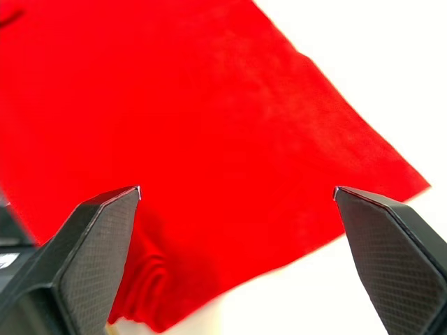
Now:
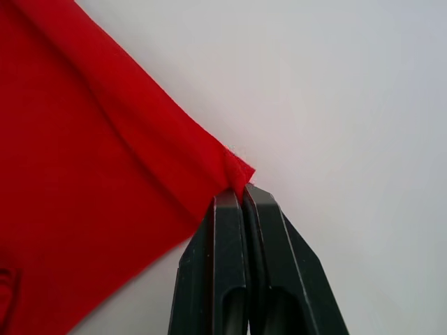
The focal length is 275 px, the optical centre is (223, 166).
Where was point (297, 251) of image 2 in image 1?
on the gripper
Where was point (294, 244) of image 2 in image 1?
on the gripper
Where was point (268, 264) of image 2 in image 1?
on the gripper
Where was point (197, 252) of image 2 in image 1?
on the gripper
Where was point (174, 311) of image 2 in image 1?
on the gripper
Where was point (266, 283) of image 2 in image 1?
on the gripper
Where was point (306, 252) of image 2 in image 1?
on the gripper
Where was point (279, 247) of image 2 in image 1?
on the gripper
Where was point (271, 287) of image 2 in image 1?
on the gripper
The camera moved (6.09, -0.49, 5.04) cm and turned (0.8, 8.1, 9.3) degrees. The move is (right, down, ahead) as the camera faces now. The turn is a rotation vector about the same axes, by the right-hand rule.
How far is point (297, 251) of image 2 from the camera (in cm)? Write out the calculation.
In image 1: it moves with the camera, so can't triangulate
Depth ≈ 6.2 cm
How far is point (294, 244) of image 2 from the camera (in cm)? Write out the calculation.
In image 1: it moves with the camera, so can't triangulate
Depth ≈ 6.3 cm
